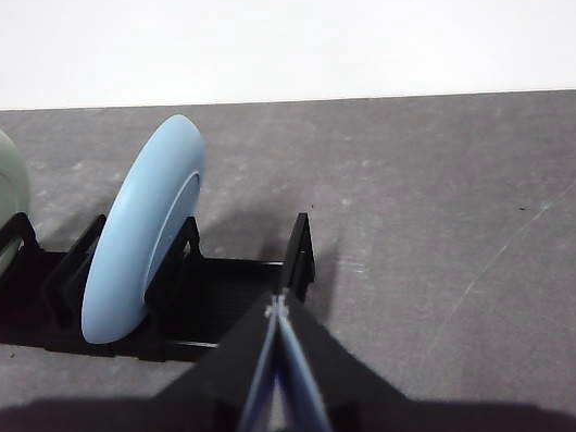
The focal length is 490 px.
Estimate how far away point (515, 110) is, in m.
0.689
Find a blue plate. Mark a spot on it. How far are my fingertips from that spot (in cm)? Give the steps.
Where the fingertips would meet: pixel (277, 304), depth: about 13.4 cm
Blue plate: pixel (159, 192), depth: about 33.6 cm
Ahead = object depth - fingertip depth = 33.6 - 13.4 = 20.2 cm
Right of the fingertips: about -8.2 cm
Down from the fingertips: about -3.8 cm
Distance = sqrt(ahead^2 + right^2 + down^2) = sqrt(20.2^2 + (-8.2)^2 + (-3.8)^2) = 22.1 cm
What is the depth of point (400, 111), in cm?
73.3
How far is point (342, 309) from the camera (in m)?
0.447
